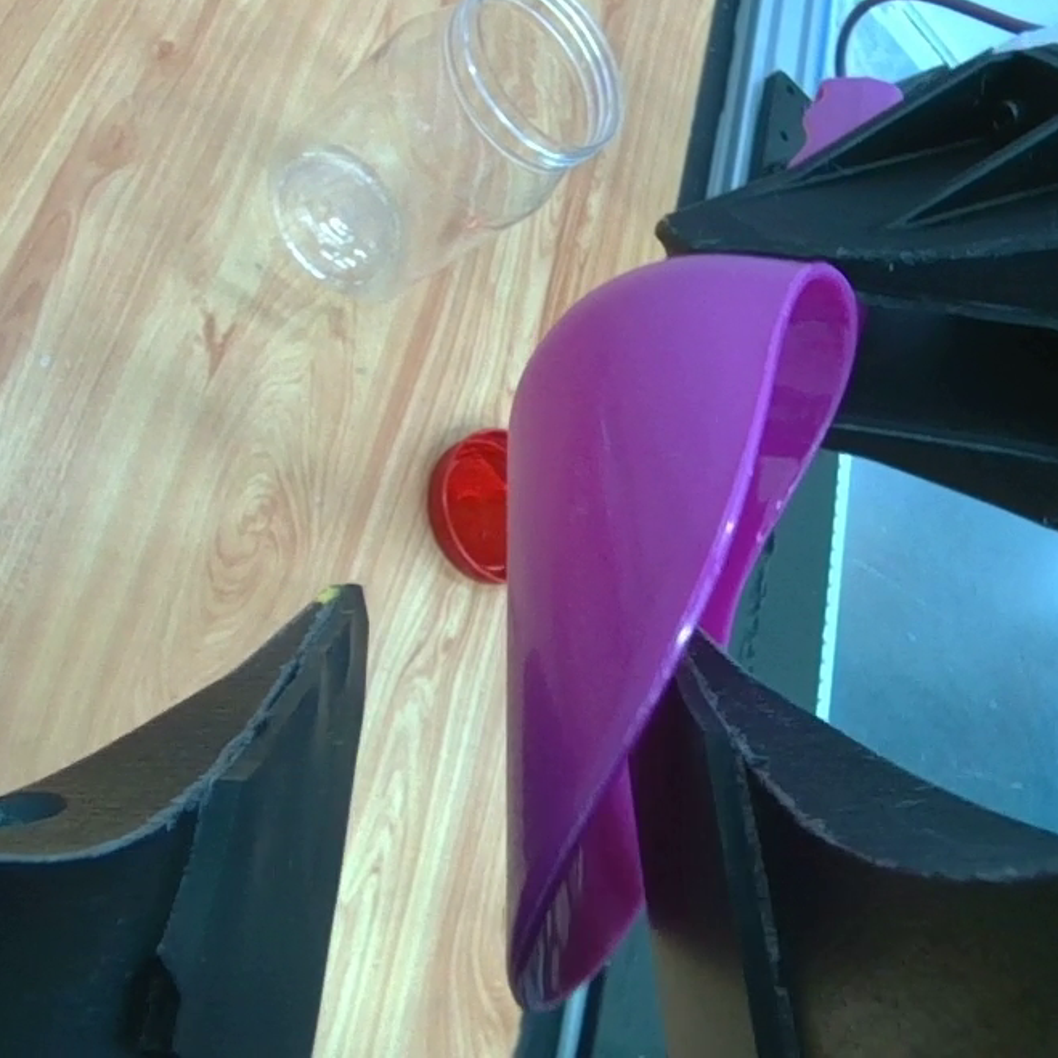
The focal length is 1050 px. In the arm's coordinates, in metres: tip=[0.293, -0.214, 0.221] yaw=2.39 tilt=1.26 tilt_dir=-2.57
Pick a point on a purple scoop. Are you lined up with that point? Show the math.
Purple scoop: at (687, 373)
Spot straight below the gripper: (494, 622)
Offset right in the picture ≈ 0.005 m
Offset up in the picture ≈ 0.028 m
Picture right, in the arm's axes = (cos(yaw), sin(yaw)) = (cos(2.39), sin(2.39)) = (-0.731, 0.683)
Picture up, in the arm's axes = (-sin(yaw), cos(yaw)) = (-0.683, -0.731)
Move = offset right × picture right + offset up × picture up = 0.005 × (-0.731, 0.683) + 0.028 × (-0.683, -0.731) = (-0.023, -0.017) m
Target = tip + move = (0.293, -0.214) + (-0.023, -0.017) = (0.270, -0.231) m
Distance to move = √((-0.023)² + (-0.017)²) = 0.029 m
Lined up (within 0.02 m)? 0.029 ≥ 0.02, so no
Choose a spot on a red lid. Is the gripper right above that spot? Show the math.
Red lid: at (466, 482)
Spot straight below the gripper: (494, 622)
Offset right in the picture ≈ 0.144 m, after correcting for the viewing angle (in raw pixels, the point is left of the landing spot)
Offset up in the picture ≈ 0.103 m
Picture right, in the arm's axes = (cos(yaw), sin(yaw)) = (cos(2.39), sin(2.39)) = (-0.731, 0.683)
Picture up, in the arm's axes = (-sin(yaw), cos(yaw)) = (-0.683, -0.731)
Move = offset right × picture right + offset up × picture up = 0.144 × (-0.731, 0.683) + 0.103 × (-0.683, -0.731) = (-0.176, 0.023) m
Target = tip + move = (0.293, -0.214) + (-0.176, 0.023) = (0.117, -0.191) m
Distance to move = √((-0.176)² + 0.023²) = 0.177 m
Lined up (within 0.02 m)? 0.177 ≥ 0.02, so no
